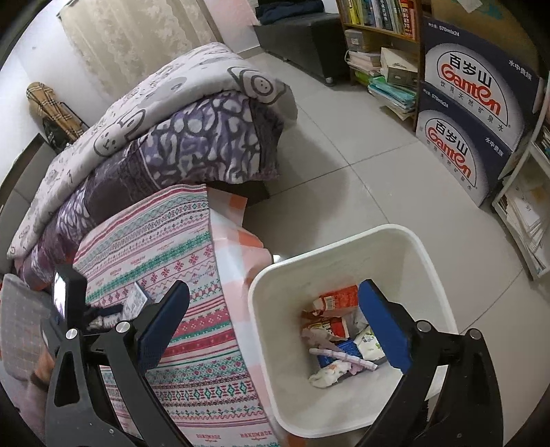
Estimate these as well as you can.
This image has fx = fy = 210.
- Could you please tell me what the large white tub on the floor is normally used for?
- Holding or carrying things
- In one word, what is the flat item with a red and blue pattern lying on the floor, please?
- Rug
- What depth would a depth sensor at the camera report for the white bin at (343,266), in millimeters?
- Roughly 284 mm
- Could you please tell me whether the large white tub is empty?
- No, there is a pile of items inside it.
